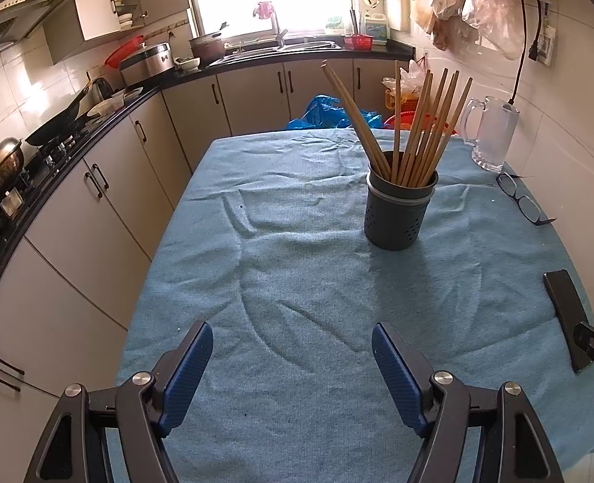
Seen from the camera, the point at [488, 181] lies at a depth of 15.9 in.
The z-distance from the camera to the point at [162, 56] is 41.9 in.
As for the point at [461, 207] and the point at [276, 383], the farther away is the point at [461, 207].
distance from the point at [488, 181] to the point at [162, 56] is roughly 63.9 in
